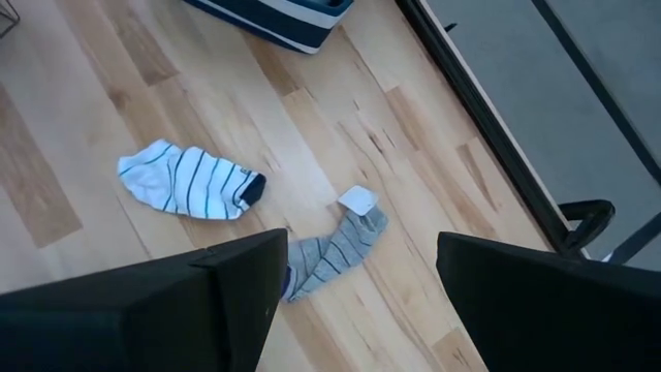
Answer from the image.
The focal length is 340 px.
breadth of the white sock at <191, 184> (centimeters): 7.4
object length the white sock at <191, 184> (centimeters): 15.3
